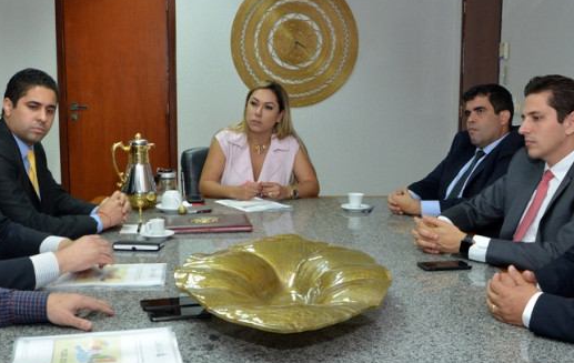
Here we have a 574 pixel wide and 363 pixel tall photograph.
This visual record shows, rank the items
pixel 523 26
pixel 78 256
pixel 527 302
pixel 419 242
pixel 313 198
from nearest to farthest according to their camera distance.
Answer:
pixel 527 302 → pixel 78 256 → pixel 419 242 → pixel 313 198 → pixel 523 26

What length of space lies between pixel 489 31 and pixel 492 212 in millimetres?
2853

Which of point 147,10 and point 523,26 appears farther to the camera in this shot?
point 147,10

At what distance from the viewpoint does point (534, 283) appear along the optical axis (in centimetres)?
187

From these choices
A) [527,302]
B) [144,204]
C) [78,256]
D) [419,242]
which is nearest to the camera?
[527,302]

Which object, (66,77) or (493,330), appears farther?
(66,77)

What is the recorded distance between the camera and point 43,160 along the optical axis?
3.10 metres

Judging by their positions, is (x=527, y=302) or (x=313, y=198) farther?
(x=313, y=198)

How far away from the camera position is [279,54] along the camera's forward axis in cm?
618

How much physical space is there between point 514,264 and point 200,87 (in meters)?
4.34

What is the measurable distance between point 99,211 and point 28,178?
0.31m

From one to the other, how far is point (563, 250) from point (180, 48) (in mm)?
4471

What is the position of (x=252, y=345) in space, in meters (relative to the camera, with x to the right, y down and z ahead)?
(-0.07, 0.32, 1.45)

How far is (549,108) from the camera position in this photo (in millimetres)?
2500

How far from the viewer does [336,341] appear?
148cm

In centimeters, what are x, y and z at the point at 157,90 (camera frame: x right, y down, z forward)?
(-106, -74, 621)

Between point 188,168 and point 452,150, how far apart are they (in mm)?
1382

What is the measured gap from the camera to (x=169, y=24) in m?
6.12

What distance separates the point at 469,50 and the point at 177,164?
2.49 metres

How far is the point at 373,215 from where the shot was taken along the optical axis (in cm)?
315

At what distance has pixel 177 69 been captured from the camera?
6165 millimetres

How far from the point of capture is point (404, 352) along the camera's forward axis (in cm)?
143

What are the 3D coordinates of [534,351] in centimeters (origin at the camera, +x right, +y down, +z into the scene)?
(47, 32, 144)
